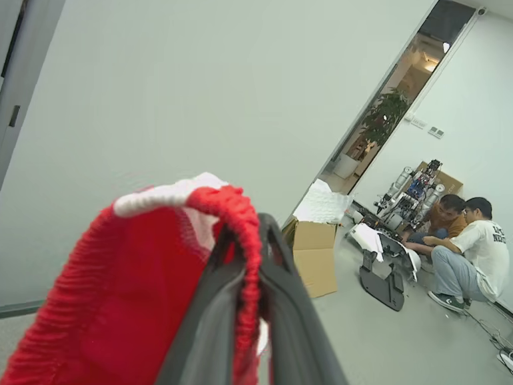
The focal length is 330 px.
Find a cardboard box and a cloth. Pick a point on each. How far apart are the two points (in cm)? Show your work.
Cardboard box: at (308, 236), depth ~ 137.9 cm
Cloth: at (480, 241), depth ~ 206.4 cm
Gap across the image ~ 127.5 cm
Depth gap = 206.4 - 137.9 = 68.5 cm
Total distance = sqrt(gap across the image**2 + depth gap**2) = sqrt(127.5**2 + 68.5**2) = 144.7 cm
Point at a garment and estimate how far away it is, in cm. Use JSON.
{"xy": [456, 276], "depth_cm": 204.5}
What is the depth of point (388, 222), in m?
2.667
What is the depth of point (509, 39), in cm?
291.0
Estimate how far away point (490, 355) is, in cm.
177.6
